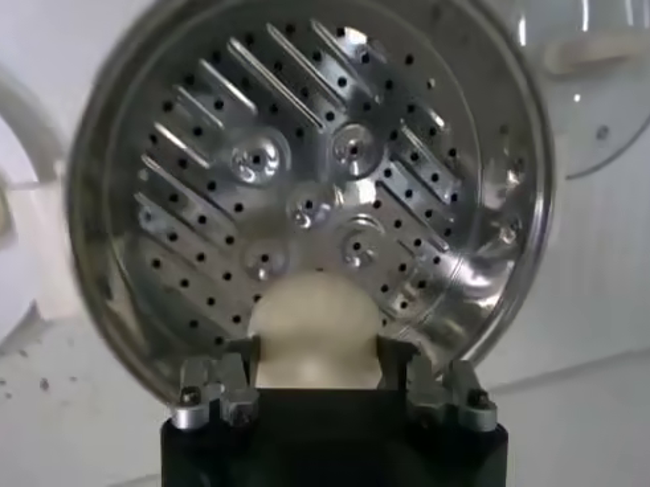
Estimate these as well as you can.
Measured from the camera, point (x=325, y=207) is 32.1 cm away.
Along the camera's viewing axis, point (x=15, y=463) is 46.1 cm out.
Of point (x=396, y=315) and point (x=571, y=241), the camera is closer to point (x=396, y=315).
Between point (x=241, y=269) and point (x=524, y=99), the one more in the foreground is point (x=524, y=99).
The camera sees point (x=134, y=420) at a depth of 48.5 cm.
